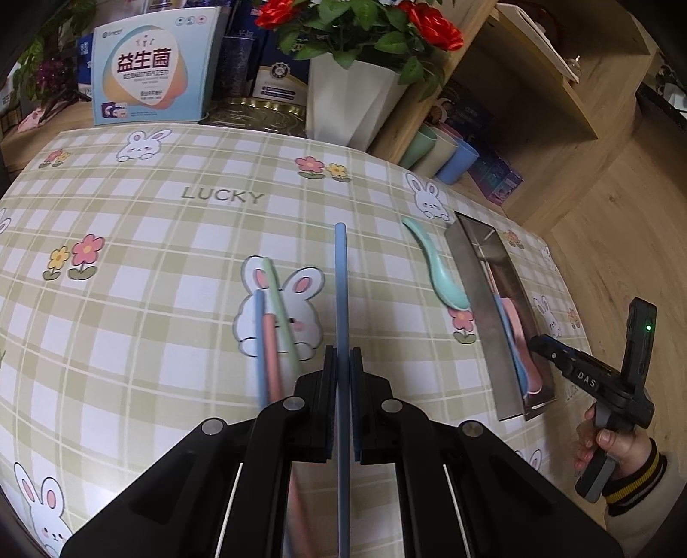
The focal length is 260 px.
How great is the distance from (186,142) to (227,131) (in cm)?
7.0

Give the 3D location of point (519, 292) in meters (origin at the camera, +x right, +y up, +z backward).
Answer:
(0.248, -0.010, -0.309)

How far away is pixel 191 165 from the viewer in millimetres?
267

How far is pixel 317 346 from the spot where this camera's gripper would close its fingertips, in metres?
0.079

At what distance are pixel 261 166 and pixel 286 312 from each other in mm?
209

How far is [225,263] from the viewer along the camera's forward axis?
0.215 m

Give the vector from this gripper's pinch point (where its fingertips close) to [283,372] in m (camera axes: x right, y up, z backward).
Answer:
(-0.043, -0.029, -0.053)

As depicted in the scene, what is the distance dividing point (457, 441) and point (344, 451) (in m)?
0.062

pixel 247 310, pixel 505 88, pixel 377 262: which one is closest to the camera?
pixel 247 310

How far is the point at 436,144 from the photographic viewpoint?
0.439m

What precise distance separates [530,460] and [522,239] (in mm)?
495

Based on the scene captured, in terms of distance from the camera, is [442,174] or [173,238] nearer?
[173,238]

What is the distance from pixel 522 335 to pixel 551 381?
7.7 centimetres

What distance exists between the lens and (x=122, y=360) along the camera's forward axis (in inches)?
5.42

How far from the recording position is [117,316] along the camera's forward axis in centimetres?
15.2

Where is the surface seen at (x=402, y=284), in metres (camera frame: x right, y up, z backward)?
(0.065, 0.001, -0.277)

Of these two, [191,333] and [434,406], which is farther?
[434,406]

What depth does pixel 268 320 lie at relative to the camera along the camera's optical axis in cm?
19.9

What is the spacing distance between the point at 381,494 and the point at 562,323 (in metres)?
0.498

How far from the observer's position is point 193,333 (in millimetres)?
173

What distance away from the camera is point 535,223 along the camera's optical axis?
554mm

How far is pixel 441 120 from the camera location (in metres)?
0.525

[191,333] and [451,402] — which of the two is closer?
[191,333]

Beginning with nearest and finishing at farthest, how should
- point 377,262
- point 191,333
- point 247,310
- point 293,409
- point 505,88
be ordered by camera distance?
point 293,409
point 191,333
point 247,310
point 377,262
point 505,88

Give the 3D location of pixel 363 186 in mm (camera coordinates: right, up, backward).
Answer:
(31, 141, -358)

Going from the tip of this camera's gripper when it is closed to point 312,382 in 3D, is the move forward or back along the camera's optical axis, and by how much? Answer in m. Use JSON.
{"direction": "back", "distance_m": 0.038}

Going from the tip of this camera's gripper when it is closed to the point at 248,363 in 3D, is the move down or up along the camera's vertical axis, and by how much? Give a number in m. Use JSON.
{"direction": "down", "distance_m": 0.022}
